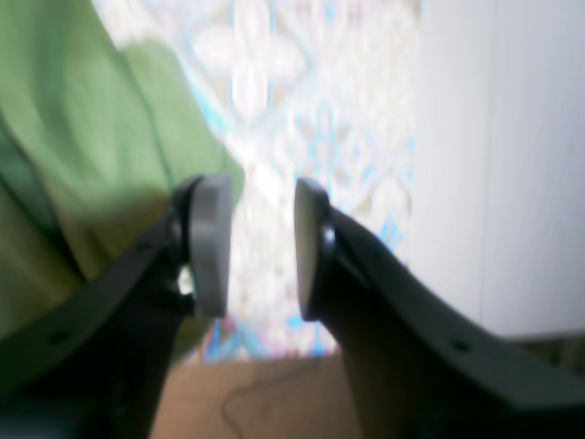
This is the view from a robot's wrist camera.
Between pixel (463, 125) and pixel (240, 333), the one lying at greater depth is pixel (463, 125).
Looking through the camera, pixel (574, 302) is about 0.39 meters away.
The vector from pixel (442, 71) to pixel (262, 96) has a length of 0.17 meters.
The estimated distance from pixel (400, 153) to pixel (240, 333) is 0.20 meters.
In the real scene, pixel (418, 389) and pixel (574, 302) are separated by 0.43 meters, point to point.
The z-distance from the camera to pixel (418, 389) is 0.06 meters.
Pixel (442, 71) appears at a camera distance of 0.31 meters.
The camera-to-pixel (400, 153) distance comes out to 0.30 meters.
